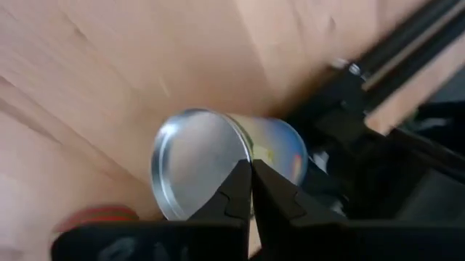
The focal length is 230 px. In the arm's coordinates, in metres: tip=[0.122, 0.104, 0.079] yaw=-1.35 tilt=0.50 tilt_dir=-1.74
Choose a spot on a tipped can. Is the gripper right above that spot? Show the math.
Tipped can: at (211, 170)
Spot straight below the gripper: (233, 146)
Offset right in the picture ≈ -0.013 m
Offset up in the picture ≈ -0.015 m
Picture right, in the arm's axes = (cos(yaw), sin(yaw)) = (cos(-1.35), sin(-1.35)) = (0.219, -0.976)
Picture up, in the arm's axes = (-sin(yaw), cos(yaw)) = (0.976, 0.219)
Move = offset right * picture right + offset up * picture up = -0.013 * (0.219, -0.976) + (-0.015) * (0.976, 0.219) = (-0.017, 0.009) m
New position = tip + move = (0.122, 0.104) + (-0.017, 0.009) = (0.105, 0.113) m
Length of the move = sqrt((-0.017)^2 + 0.009^2) = 0.019 m
Lined up (within 0.02 m)? 0.019 < 0.02, so yes
